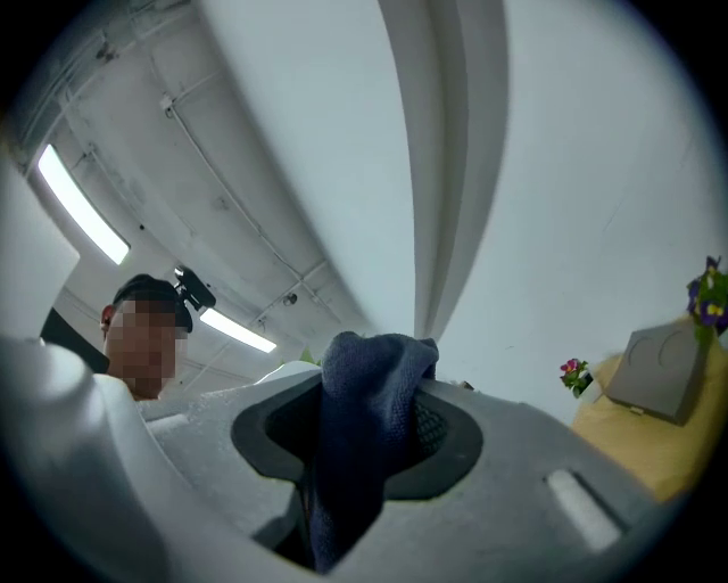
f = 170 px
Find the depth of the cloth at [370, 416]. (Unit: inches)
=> 3.4 inches
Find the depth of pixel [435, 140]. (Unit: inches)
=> 12.6 inches
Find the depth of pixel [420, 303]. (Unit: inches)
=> 35.7 inches
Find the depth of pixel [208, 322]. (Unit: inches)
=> 57.6 inches
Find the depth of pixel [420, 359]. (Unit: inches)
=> 3.6 inches
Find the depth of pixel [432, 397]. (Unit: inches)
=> 2.8 inches
